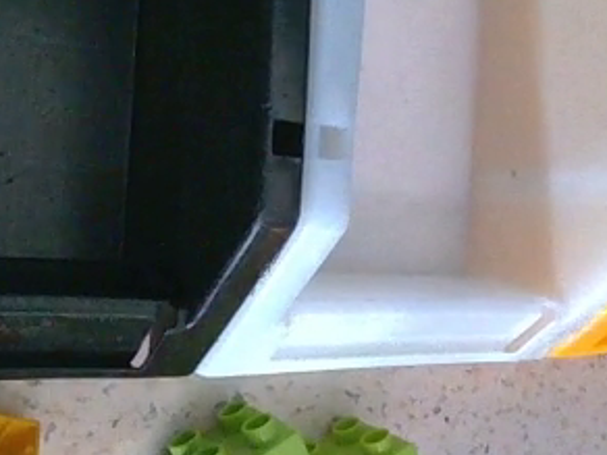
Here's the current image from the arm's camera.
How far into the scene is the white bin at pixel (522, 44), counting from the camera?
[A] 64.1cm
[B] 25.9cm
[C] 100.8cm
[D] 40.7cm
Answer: B
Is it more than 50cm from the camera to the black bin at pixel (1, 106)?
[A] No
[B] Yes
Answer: A
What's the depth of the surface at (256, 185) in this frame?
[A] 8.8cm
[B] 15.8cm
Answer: B
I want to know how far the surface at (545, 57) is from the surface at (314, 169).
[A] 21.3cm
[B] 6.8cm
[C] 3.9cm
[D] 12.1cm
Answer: D
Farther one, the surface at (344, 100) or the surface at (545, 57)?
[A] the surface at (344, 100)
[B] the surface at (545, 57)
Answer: B
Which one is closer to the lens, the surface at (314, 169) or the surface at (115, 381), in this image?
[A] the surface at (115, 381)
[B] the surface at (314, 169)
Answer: B
